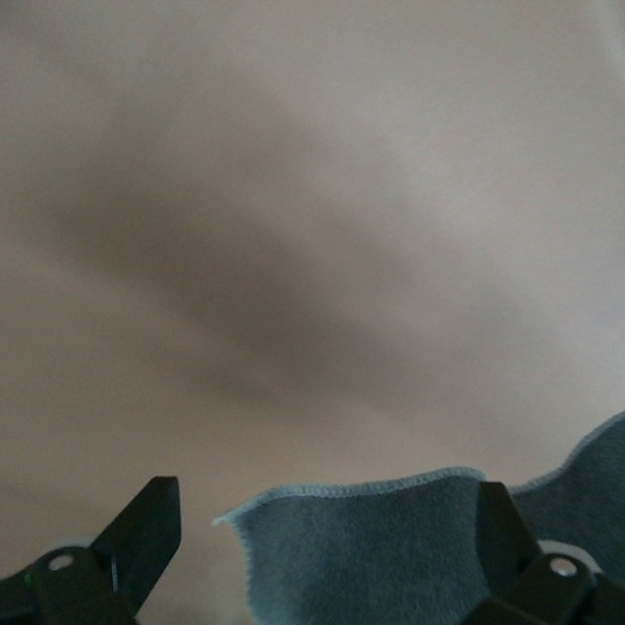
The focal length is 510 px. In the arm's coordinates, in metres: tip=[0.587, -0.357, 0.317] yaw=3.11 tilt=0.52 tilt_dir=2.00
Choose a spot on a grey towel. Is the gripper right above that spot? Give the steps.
Grey towel: pixel (378, 552)
Where the gripper would land: (252, 205)
Gap right in the image ~ 0.016 m
Gap up in the image ~ -0.025 m
Image right, in the arm's axes = (cos(yaw), sin(yaw)) = (cos(3.11), sin(3.11)) = (-1.000, 0.032)
Image up, in the arm's axes = (-sin(yaw), cos(yaw)) = (-0.032, -1.000)
Move = gap right * image right + gap up * image up = 0.016 * (-1.000, 0.032) + (-0.025) * (-0.032, -1.000) = (-0.015, 0.026) m
New position = tip + move = (0.587, -0.357) + (-0.015, 0.026) = (0.572, -0.331) m
Length of the move = sqrt((-0.015)**2 + 0.026**2) = 0.030 m
Lined up (within 0.02 m)? 0.030 >= 0.02, so no
